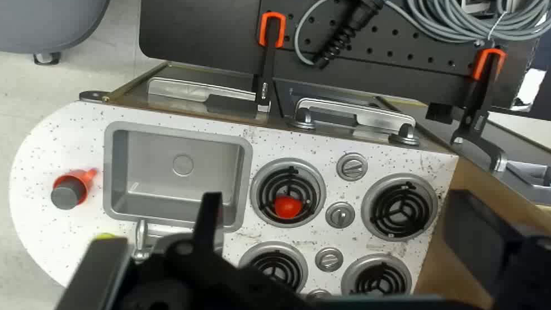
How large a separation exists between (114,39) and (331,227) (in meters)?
0.828

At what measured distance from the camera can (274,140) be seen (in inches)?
26.78

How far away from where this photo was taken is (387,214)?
2.375 feet

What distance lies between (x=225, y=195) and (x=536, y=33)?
542mm

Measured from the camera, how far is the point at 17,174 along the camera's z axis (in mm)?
703

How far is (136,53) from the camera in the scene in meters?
1.167

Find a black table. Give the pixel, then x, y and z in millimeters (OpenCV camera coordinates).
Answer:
(199, 19), at (-88, -158, 478)

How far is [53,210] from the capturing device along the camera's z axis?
2.376 ft

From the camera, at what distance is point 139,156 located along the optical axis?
0.751 metres

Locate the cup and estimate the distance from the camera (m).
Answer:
(85, 179), 0.661 m

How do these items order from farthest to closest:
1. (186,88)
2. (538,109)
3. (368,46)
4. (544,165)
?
1. (186,88)
2. (544,165)
3. (538,109)
4. (368,46)

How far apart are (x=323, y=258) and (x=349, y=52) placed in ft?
1.350

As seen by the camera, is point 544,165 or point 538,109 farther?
point 544,165

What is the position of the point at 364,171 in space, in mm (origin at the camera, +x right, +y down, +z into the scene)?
(152, 28, 705)

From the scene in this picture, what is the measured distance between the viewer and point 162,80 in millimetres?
773

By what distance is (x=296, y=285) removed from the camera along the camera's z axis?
773mm

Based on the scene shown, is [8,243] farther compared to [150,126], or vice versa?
[8,243]

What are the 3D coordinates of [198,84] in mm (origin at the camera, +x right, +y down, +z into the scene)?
(-147, -134, 778)

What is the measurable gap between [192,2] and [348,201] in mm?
422
